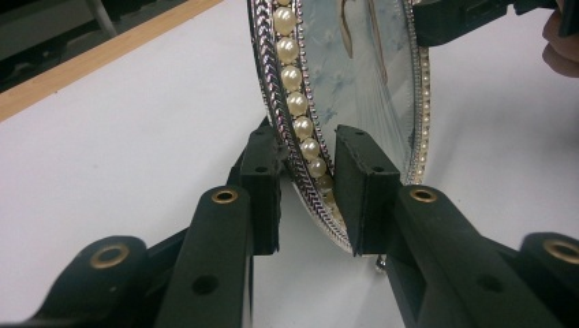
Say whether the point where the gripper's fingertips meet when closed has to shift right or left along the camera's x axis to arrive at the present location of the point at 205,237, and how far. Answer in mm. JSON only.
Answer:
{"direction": "left", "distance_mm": 23}

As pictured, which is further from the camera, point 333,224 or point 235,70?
point 235,70

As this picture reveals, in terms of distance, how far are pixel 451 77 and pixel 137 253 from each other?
31.8 centimetres

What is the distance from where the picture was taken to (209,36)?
1.224ft

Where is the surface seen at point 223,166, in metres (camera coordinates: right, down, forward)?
(-0.050, 0.001, 0.223)

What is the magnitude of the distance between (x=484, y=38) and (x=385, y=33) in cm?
27.7

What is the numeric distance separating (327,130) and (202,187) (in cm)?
12.8

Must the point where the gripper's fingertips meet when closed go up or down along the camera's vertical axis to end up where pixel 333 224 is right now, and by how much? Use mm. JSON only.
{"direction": "down", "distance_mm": 26}

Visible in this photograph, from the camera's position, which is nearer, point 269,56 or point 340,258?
point 269,56

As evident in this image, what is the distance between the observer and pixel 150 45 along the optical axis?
361 mm

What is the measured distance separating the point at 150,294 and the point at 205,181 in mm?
155

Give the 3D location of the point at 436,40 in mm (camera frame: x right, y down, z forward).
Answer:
(90, -76, 180)

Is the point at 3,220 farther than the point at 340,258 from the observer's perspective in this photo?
Yes

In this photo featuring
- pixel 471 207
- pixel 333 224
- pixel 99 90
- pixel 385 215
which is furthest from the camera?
pixel 99 90

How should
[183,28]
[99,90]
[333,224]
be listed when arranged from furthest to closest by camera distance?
1. [183,28]
2. [99,90]
3. [333,224]

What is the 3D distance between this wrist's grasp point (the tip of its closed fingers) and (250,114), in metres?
0.166

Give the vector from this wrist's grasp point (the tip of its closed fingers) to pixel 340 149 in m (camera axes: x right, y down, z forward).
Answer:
(0.012, 0.000, -0.011)

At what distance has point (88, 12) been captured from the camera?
5.065 ft

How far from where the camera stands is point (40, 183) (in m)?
0.218

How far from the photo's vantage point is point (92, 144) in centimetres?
24.5

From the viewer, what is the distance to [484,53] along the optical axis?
0.322 meters

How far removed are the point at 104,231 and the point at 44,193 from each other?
0.218 feet

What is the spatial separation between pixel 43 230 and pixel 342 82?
0.209 meters

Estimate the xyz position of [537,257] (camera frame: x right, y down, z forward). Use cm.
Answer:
(5.2, 1.9, 6.1)

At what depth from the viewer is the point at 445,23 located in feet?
0.579

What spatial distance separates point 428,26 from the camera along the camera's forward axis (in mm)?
176

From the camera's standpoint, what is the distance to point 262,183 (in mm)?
81
